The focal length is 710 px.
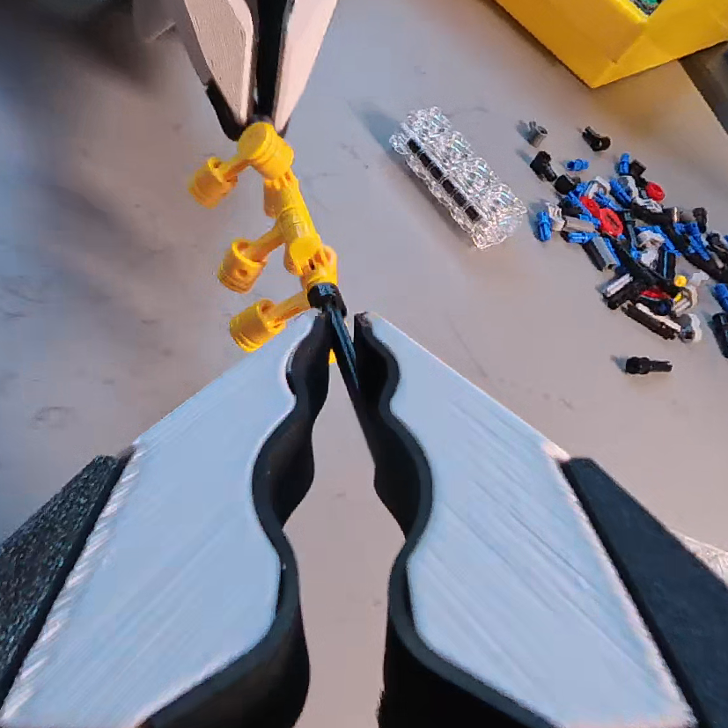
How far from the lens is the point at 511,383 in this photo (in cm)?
26.6

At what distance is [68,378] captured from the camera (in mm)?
195

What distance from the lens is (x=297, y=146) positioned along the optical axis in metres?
0.296

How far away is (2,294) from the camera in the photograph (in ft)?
0.661

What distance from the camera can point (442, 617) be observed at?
0.240 feet

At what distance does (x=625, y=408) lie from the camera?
0.284 metres

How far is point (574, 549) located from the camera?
0.270ft

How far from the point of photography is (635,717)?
0.064 meters

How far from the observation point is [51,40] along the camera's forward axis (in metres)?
0.273
